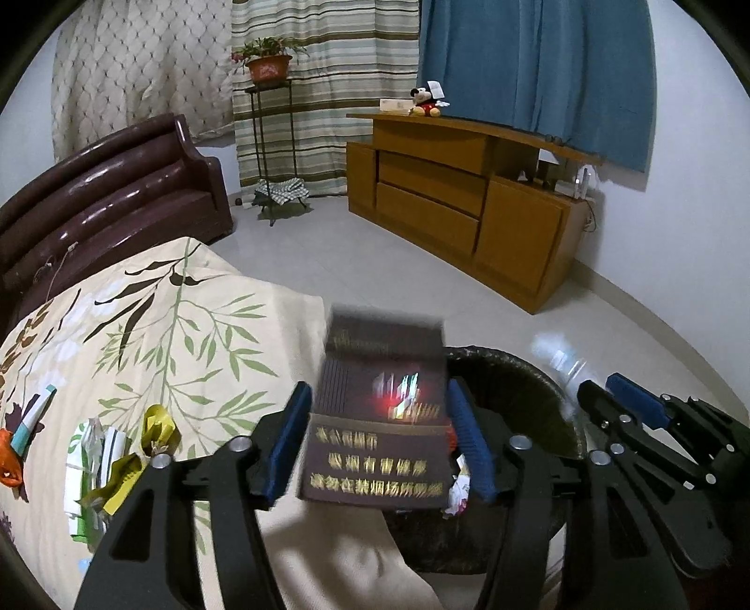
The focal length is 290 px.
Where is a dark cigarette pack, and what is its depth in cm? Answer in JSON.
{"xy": [378, 424], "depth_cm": 9.9}
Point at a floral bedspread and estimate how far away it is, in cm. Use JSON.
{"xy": [170, 327], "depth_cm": 19.8}
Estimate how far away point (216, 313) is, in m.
0.21
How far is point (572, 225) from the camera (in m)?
0.89
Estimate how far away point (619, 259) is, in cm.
107.0
